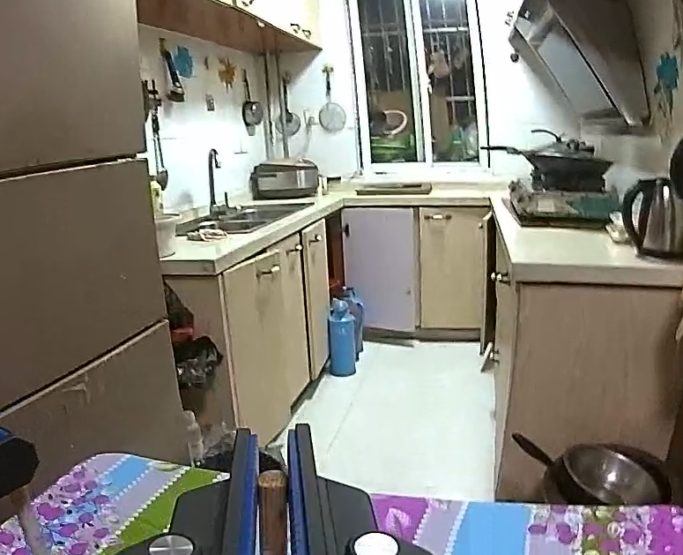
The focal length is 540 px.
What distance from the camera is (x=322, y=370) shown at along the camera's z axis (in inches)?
103.58

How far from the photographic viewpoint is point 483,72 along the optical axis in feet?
10.009

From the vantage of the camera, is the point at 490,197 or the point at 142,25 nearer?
the point at 142,25

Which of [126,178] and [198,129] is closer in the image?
[126,178]

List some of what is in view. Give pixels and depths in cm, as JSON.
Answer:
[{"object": "steel bowl", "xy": [611, 476], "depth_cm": 124.3}]

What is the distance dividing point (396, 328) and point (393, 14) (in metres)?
1.887

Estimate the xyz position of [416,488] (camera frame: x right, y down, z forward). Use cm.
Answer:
(26.2, 69.0, 169.5)

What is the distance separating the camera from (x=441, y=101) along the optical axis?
3188 millimetres

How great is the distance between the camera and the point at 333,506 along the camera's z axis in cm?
9.5

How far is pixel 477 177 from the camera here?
3.090 metres

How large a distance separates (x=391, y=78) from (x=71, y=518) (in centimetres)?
312.9

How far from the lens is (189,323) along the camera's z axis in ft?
5.123

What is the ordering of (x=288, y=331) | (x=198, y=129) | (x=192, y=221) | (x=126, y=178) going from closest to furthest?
1. (x=126, y=178)
2. (x=288, y=331)
3. (x=192, y=221)
4. (x=198, y=129)

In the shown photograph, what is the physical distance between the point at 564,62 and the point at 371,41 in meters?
1.454

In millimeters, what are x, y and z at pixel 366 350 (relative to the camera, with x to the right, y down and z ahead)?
(135, 391, 2906)

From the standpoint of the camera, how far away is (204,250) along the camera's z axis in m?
1.632

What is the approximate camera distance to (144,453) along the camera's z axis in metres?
1.014

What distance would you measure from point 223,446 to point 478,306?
1.719 metres
